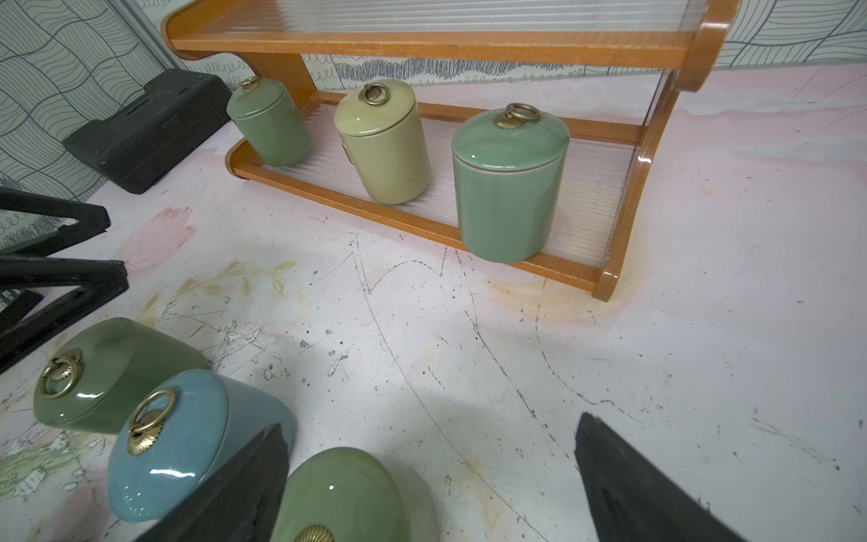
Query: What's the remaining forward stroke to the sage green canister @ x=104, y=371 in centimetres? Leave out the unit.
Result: 9.5
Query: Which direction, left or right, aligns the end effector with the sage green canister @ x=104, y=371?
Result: left
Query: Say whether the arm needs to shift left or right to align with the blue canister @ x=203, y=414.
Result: left
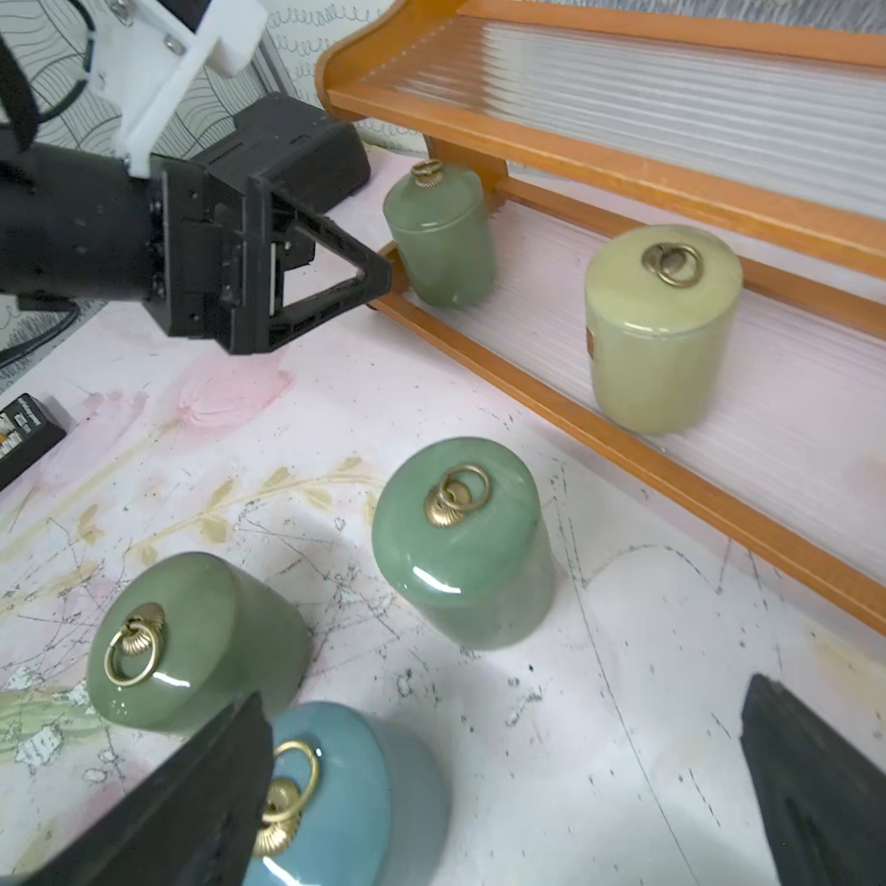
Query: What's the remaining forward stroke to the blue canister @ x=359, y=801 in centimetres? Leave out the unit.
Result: 4.0
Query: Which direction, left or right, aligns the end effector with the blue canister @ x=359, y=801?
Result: left
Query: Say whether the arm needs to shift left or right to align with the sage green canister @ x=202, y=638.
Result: left
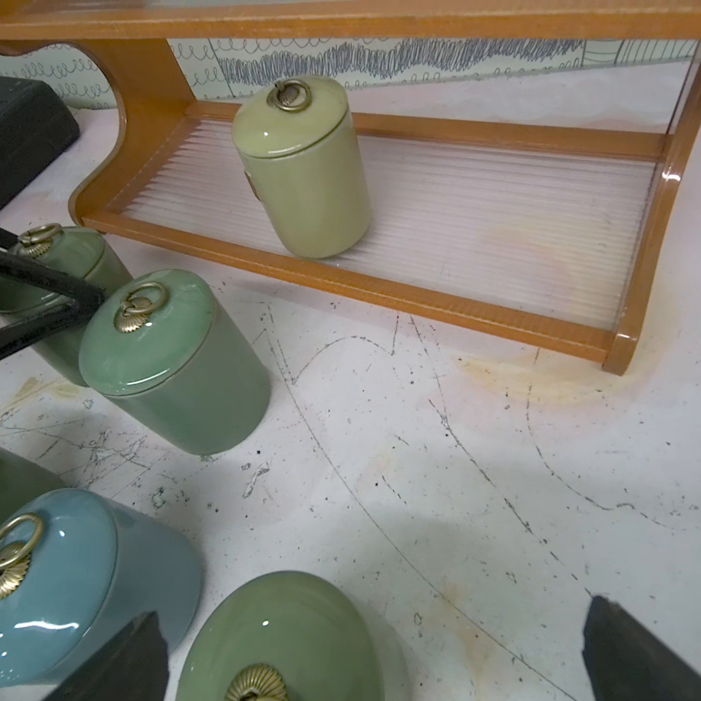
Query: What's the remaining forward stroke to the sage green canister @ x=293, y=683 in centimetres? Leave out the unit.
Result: 2.3
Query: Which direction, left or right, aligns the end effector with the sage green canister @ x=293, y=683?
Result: left
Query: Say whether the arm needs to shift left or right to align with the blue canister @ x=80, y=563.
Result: left
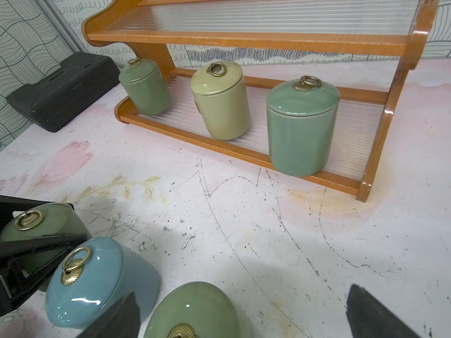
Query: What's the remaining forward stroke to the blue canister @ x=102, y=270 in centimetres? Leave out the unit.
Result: 7.7
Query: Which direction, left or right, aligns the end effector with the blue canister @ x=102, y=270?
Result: left
